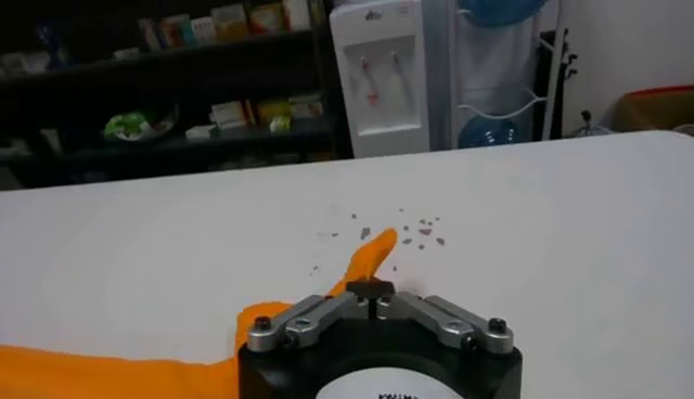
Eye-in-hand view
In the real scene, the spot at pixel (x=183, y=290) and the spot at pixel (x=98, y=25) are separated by 1.86 metres, point to point.
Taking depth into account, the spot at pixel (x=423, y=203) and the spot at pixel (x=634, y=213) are 0.18 metres apart.
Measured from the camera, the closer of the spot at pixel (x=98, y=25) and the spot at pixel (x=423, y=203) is the spot at pixel (x=423, y=203).
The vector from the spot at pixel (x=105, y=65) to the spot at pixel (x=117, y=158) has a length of 0.42 metres.
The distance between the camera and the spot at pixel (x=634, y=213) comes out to 0.30 metres.
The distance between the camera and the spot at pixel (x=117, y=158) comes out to 1.66 metres.
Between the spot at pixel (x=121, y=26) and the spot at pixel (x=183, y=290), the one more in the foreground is the spot at pixel (x=183, y=290).
